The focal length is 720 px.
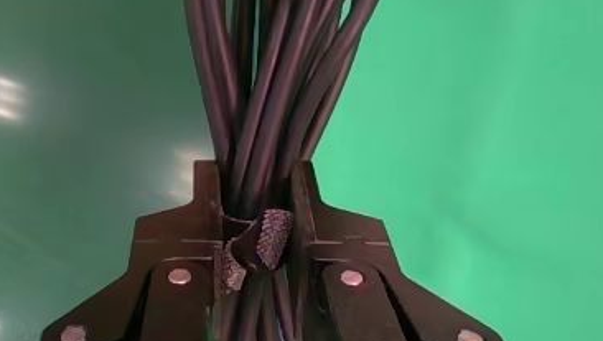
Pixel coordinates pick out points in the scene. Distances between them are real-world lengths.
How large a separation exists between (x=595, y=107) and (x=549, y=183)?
41 millimetres

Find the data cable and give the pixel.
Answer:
(277, 17)

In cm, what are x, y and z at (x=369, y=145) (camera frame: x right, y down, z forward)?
(3.6, -1.4, 40.3)

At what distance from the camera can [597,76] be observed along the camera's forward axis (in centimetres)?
34.5

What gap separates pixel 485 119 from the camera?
372mm

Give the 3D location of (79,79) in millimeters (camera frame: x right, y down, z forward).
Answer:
(-160, -65, 503)

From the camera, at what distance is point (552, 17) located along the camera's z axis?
350mm

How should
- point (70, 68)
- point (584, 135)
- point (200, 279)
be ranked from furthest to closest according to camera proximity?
point (70, 68)
point (584, 135)
point (200, 279)

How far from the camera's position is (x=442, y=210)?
0.39m

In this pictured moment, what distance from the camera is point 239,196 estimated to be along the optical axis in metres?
0.16

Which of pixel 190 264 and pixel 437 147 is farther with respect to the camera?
pixel 437 147

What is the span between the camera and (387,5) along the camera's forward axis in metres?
0.39

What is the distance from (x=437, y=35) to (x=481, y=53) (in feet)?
0.08

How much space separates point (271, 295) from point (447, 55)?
0.25 metres

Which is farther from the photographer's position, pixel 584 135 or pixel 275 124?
pixel 584 135

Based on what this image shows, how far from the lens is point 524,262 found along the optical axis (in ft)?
1.22

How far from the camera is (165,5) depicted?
0.45m

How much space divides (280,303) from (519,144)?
9.41 inches
